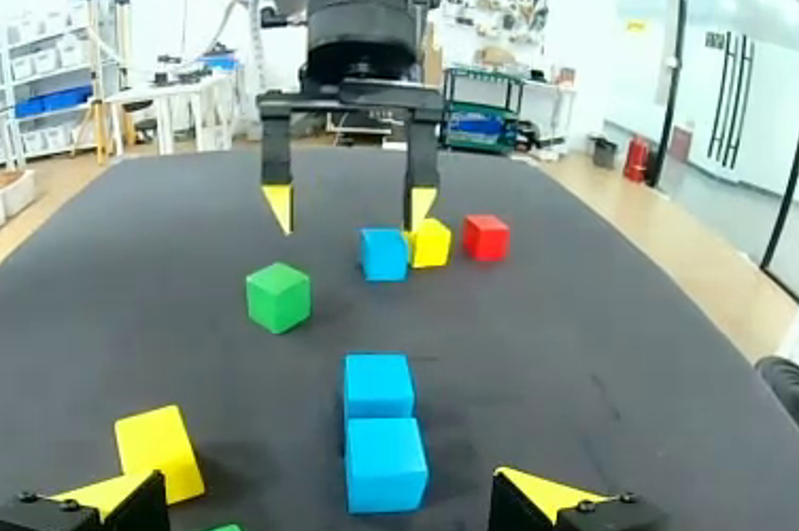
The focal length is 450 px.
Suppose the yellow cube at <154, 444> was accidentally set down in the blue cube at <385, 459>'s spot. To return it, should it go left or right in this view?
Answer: Left
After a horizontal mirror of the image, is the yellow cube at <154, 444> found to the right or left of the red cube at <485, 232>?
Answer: Right
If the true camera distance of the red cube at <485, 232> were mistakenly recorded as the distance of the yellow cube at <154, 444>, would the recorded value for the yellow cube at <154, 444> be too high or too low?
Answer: Too high
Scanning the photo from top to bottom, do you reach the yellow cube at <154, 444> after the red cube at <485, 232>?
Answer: Yes
